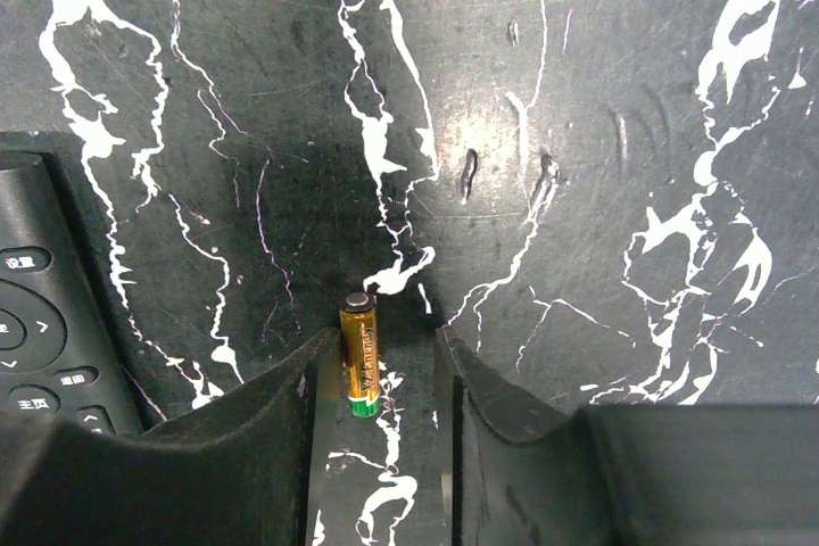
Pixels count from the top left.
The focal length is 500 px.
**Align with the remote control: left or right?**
Should be left.

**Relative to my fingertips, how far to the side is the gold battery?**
It's 0.6 centimeters left.

